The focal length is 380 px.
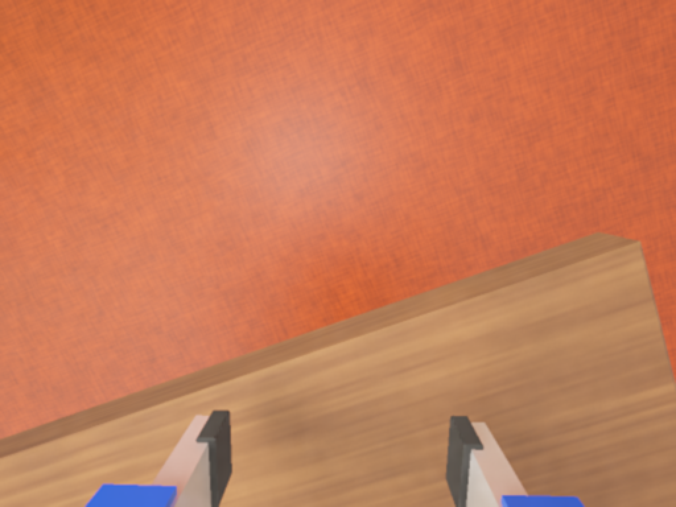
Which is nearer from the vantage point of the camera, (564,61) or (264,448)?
(264,448)

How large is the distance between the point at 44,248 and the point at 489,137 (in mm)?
1337

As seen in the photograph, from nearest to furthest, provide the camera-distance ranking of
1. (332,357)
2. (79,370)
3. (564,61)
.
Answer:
(332,357)
(564,61)
(79,370)

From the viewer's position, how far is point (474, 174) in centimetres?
105.5

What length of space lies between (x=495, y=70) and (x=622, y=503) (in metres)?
1.06

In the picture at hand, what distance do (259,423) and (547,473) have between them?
0.417 ft

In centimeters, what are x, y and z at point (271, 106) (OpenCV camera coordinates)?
(-18.3, -40.3, 104.5)

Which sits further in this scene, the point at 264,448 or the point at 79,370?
the point at 79,370

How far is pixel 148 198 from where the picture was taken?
1109mm

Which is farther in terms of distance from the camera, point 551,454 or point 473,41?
point 473,41

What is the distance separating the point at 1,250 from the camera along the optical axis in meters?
1.16

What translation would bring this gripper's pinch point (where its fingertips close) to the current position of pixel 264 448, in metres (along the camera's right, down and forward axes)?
(-0.033, 0.018, 0.033)

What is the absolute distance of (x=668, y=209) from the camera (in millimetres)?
1049

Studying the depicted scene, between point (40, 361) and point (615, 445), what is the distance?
1535 millimetres

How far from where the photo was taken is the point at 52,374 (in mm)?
1233

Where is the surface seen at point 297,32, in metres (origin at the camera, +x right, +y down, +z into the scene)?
(-0.106, -0.583, 1.006)

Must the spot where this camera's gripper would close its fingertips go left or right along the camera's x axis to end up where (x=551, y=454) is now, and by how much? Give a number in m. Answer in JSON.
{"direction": "right", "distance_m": 0.091}

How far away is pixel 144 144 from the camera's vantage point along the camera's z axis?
1.08 meters

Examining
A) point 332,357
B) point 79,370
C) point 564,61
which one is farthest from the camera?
point 79,370

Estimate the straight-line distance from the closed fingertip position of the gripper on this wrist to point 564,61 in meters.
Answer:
1.18

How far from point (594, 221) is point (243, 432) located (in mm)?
1185

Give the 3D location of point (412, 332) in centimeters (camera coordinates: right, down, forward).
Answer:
(3.1, 3.2, 15.6)

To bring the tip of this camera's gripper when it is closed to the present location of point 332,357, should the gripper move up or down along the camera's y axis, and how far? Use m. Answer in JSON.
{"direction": "up", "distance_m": 0.025}

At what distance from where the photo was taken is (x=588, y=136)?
3.356 ft

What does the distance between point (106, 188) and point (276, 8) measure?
692 mm

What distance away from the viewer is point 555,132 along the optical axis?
1025 millimetres

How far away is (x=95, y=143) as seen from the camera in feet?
3.56
